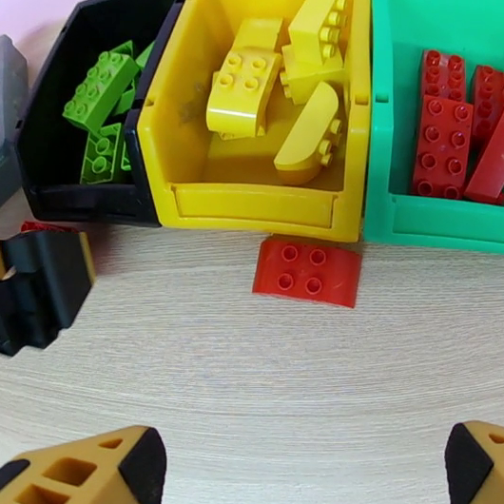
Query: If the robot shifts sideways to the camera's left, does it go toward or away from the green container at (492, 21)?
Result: away from
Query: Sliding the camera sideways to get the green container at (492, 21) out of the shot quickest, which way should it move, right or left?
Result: left
